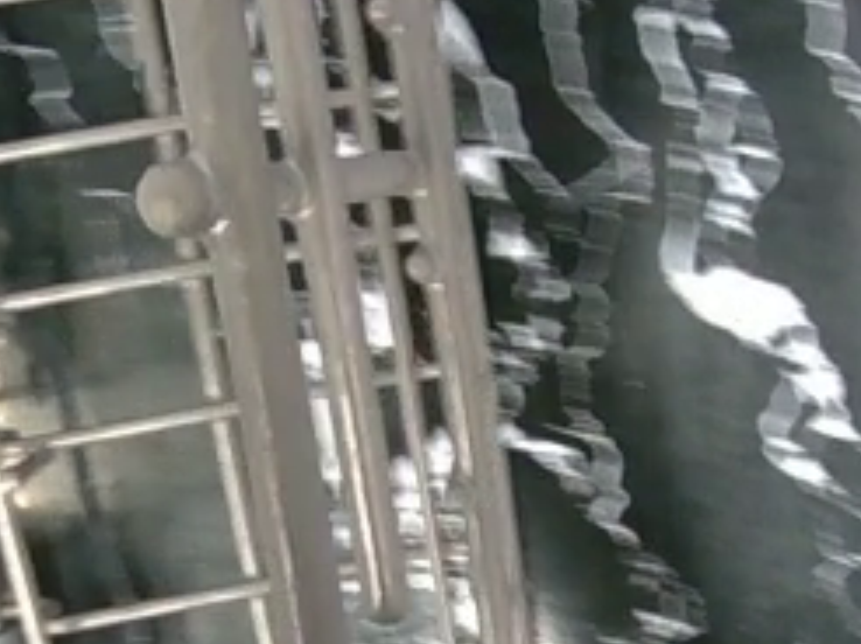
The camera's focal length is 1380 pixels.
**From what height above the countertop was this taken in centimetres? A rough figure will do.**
33 cm

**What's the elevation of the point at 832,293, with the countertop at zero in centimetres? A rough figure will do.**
0 cm

